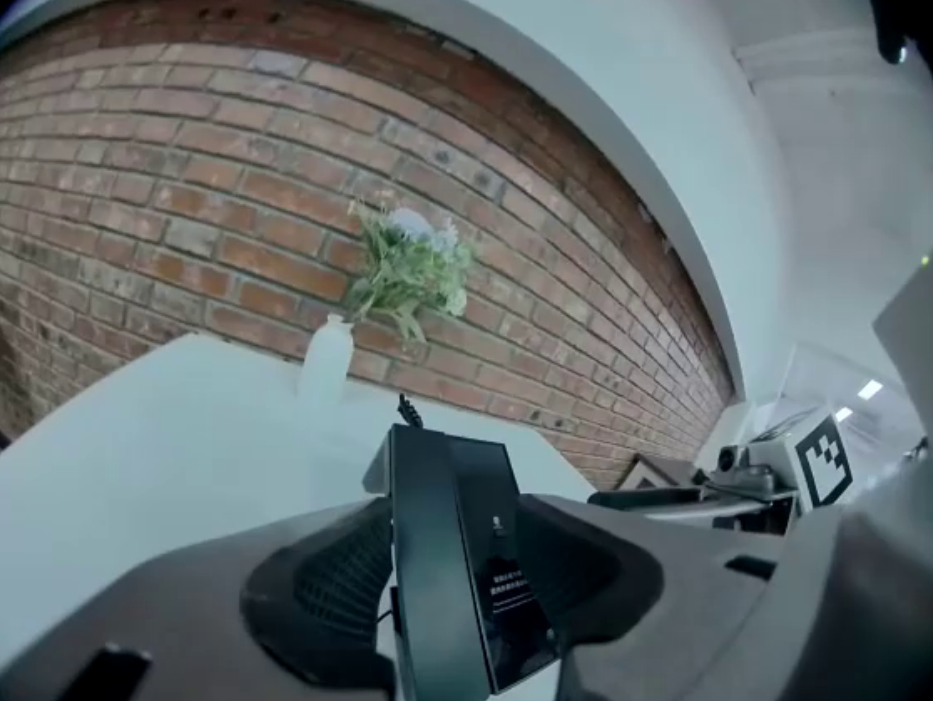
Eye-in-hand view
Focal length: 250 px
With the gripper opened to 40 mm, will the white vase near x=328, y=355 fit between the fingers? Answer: No.
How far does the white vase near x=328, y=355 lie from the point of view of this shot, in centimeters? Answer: 31.9
